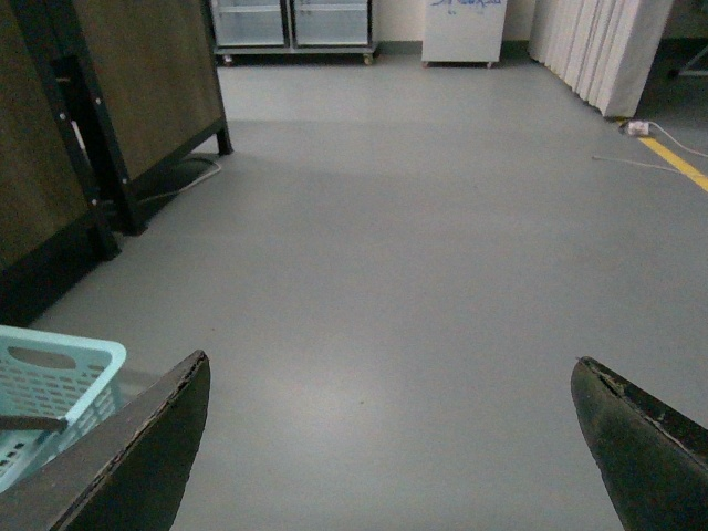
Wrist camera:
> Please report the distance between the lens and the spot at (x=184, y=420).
8.5 cm from the camera.
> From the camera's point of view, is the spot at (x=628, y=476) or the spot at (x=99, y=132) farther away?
The spot at (x=99, y=132) sits farther back.
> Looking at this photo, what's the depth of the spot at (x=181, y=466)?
8.5 cm.
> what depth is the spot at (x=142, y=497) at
Roughly 7.3 cm from the viewpoint.
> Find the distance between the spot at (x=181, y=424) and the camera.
Roughly 8.4 cm from the viewpoint.
